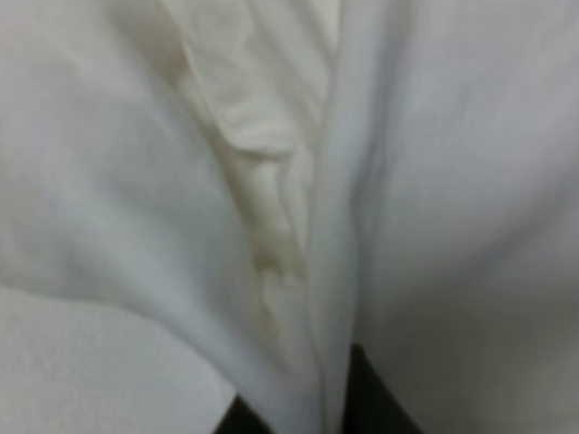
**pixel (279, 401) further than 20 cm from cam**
no

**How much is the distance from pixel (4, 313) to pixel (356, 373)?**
Straight-line distance, pixel (4, 313) to pixel (356, 373): 8.2 cm.

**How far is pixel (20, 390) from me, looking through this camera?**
In this image, the depth of pixel (20, 390) is roughly 14.0 cm.

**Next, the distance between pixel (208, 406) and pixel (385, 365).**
As the crow flies, pixel (208, 406) to pixel (385, 365) is 4.2 cm.

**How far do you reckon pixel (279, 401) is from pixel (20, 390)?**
A straight line from pixel (279, 401) to pixel (20, 390) would be 6.9 cm long.

